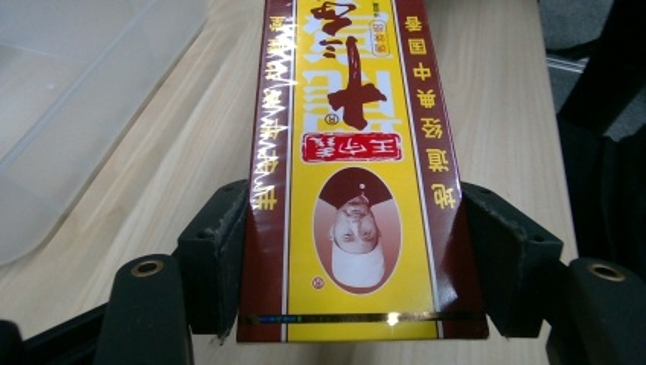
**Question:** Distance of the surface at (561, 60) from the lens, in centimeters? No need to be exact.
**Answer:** 131

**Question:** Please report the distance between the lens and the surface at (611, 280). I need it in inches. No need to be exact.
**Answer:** 2

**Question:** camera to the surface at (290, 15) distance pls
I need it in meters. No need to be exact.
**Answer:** 0.11

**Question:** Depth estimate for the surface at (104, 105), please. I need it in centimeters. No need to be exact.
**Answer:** 17

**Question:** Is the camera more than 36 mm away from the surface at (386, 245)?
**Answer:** Yes.

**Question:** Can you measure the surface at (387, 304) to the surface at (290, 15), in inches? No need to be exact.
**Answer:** 4

